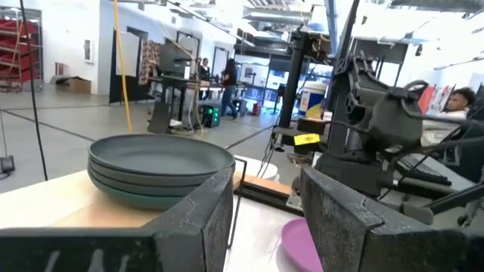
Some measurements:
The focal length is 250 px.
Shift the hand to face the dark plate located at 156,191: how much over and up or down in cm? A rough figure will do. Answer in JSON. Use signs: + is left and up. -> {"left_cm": 11, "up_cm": -10}
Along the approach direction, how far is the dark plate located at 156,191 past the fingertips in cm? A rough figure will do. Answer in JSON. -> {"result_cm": 14}
